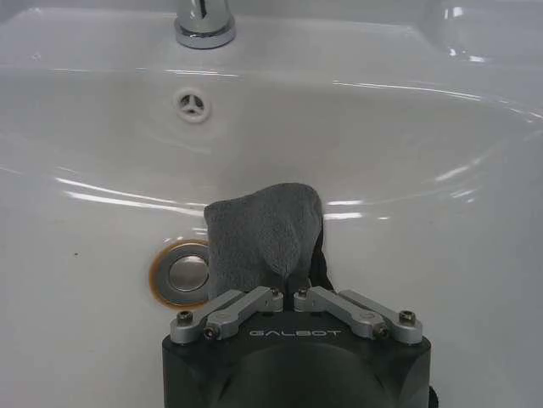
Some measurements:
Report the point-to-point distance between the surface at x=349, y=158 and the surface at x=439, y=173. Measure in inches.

2.7 inches

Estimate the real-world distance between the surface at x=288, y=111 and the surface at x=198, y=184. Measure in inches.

3.9 inches

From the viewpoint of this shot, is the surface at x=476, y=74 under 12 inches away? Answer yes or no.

yes

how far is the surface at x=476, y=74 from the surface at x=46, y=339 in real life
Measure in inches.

14.4 inches

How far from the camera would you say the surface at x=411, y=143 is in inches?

9.7 inches

